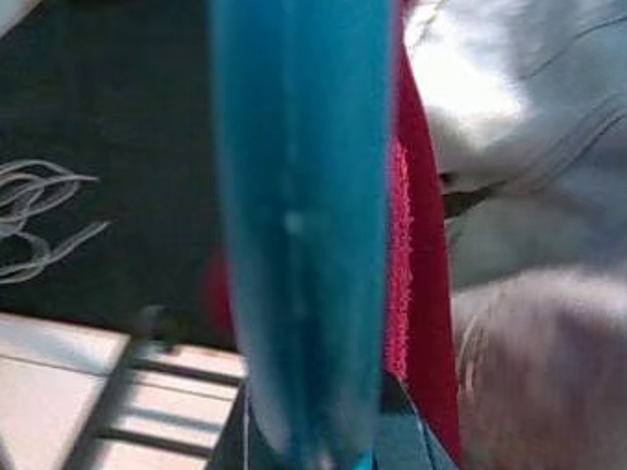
[INFO] the surface at column 74, row 459 depth (from camera): 33 inches.
[INFO] the surface at column 400, row 409 distance from viewpoint: 3 inches.
[INFO] which farther the surface at column 326, row 37 or the surface at column 378, row 454: The surface at column 378, row 454.
[INFO] direct distance the surface at column 74, row 459–the surface at column 326, row 37: 34 inches.
